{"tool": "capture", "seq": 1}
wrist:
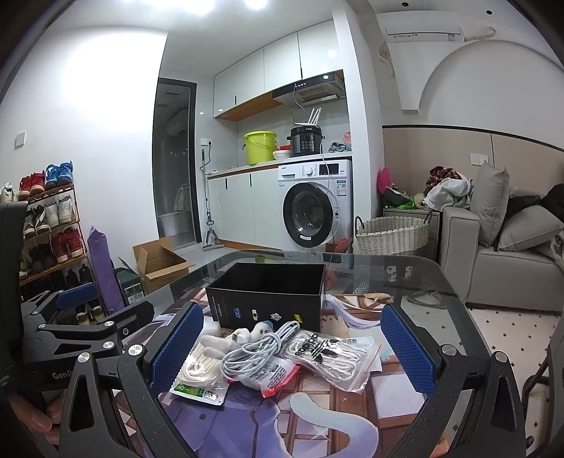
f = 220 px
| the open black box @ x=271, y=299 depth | 1 foot |
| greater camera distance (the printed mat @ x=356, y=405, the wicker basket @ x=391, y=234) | the wicker basket |
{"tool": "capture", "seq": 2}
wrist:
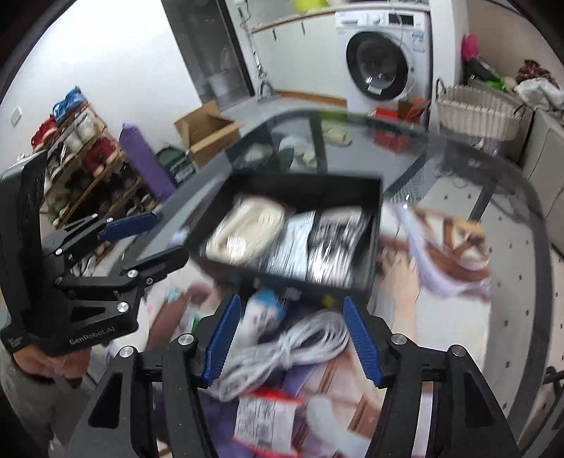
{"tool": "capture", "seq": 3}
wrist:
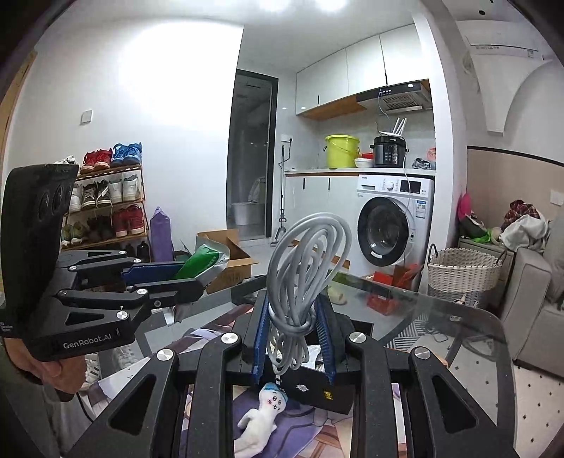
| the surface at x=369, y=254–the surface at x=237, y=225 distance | 5 feet |
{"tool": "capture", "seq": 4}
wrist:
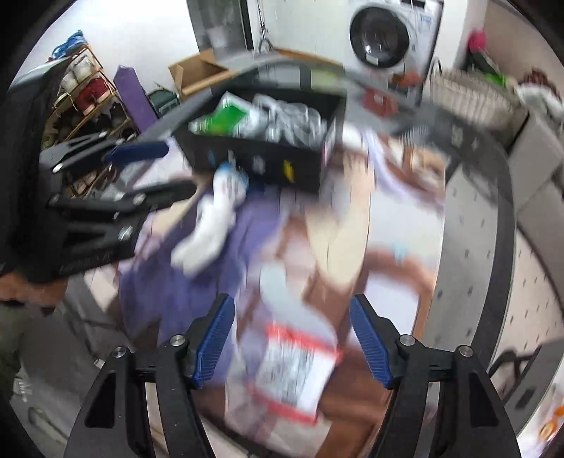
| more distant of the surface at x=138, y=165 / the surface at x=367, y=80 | the surface at x=367, y=80 |
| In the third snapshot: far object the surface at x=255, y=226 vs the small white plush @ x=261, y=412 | the surface at x=255, y=226 |
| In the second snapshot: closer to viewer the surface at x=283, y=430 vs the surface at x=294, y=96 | the surface at x=283, y=430 |
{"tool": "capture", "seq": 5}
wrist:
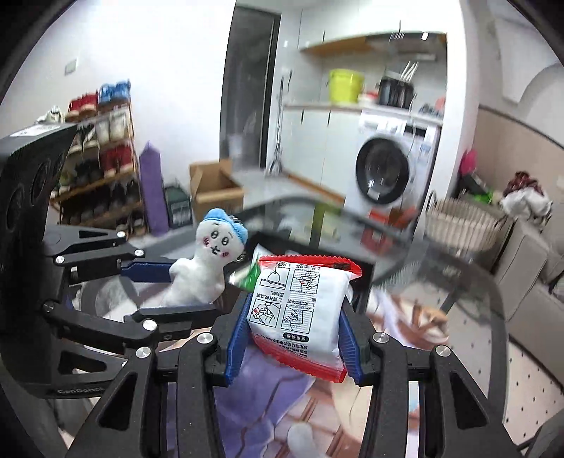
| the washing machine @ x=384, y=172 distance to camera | 4 feet |
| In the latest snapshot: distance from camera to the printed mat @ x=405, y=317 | 1 foot |
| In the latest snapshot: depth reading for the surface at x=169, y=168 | 4 feet |
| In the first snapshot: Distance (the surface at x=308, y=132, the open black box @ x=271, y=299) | 5 feet |
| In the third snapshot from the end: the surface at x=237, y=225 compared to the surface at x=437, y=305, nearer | the surface at x=437, y=305 |
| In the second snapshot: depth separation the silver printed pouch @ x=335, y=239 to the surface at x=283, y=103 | 5 feet |
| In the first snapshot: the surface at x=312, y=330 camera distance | 1 foot |
